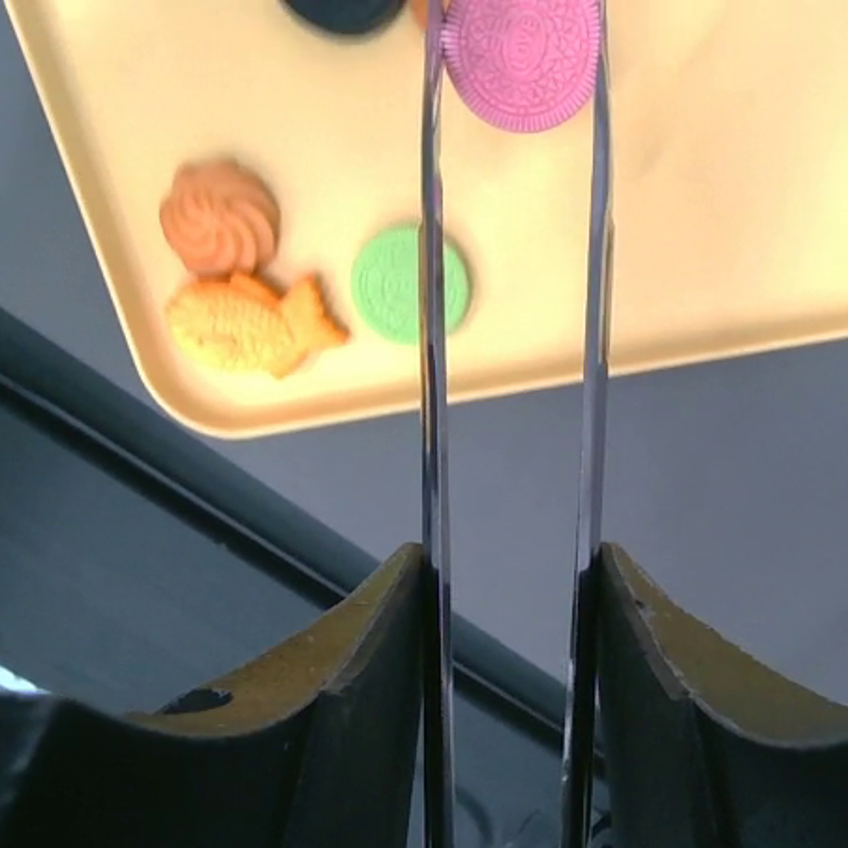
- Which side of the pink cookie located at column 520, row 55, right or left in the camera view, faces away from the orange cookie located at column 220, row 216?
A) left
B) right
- B)
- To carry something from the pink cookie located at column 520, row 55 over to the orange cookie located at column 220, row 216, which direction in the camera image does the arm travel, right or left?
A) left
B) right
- A)
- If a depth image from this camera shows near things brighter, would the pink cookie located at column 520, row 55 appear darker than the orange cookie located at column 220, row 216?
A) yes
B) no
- B)
